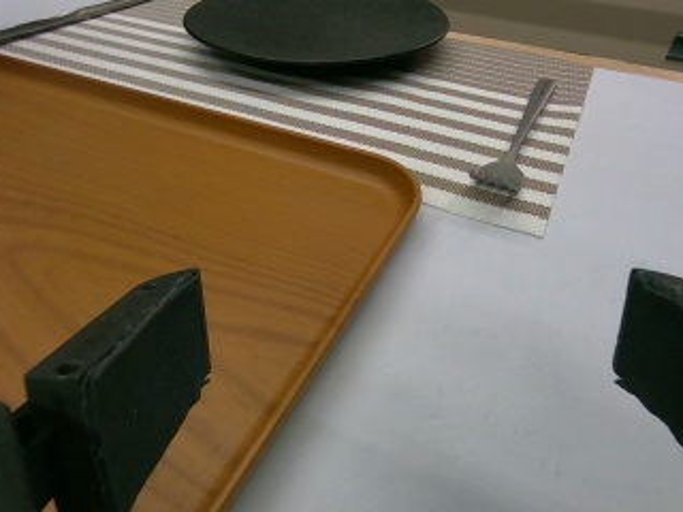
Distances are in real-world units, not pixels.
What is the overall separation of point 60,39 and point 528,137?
0.371 meters

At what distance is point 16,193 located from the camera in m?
0.220

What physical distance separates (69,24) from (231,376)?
41.2 centimetres

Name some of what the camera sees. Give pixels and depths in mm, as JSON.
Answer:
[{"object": "fork", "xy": [513, 146], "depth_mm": 259}]

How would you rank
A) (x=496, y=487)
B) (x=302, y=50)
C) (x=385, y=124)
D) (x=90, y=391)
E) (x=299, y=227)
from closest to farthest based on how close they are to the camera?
1. (x=90, y=391)
2. (x=496, y=487)
3. (x=299, y=227)
4. (x=385, y=124)
5. (x=302, y=50)

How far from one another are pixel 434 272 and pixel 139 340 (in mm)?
136

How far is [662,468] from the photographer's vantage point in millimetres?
128

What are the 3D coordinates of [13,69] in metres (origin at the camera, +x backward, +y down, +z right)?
(-0.319, -0.124, -0.216)

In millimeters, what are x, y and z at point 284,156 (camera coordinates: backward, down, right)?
(-245, -52, -29)

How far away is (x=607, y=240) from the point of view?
20.4 centimetres

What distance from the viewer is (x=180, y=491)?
0.403ft

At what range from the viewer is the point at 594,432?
0.449 ft

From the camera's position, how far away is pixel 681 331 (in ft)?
0.247

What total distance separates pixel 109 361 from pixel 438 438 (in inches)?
4.02

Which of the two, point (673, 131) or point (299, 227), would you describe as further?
point (673, 131)

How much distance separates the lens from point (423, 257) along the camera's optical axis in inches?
7.67

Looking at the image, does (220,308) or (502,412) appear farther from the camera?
(220,308)

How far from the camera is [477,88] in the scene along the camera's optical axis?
0.326 meters
